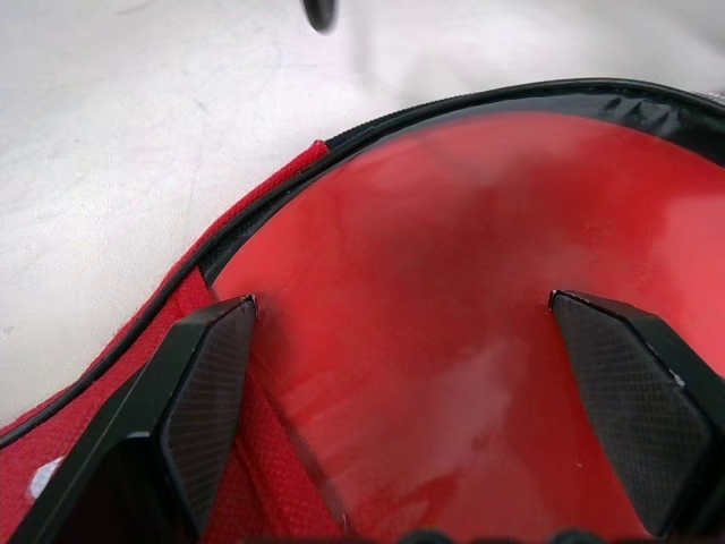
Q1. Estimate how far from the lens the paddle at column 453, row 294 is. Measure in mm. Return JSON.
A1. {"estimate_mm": 106}

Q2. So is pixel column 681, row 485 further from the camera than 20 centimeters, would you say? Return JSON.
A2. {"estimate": false}

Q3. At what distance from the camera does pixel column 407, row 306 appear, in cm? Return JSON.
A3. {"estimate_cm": 10.4}

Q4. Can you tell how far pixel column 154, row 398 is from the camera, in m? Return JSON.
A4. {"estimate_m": 0.062}

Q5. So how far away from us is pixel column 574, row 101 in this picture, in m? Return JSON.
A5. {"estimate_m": 0.134}

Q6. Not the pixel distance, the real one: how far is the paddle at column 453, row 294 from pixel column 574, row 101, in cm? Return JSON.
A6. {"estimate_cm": 7.7}

